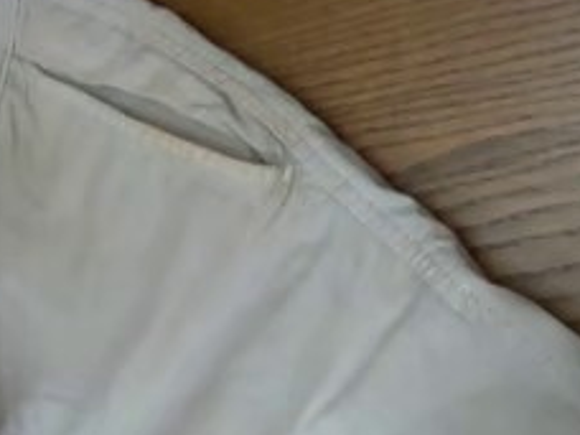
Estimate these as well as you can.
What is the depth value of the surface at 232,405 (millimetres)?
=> 335 millimetres.
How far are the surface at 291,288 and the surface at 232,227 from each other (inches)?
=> 1.4 inches.
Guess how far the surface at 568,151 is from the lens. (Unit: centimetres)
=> 27.8 centimetres.
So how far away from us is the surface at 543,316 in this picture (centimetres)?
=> 28.1 centimetres.
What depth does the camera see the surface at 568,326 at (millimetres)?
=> 278 millimetres.
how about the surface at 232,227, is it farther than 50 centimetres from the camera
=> No.
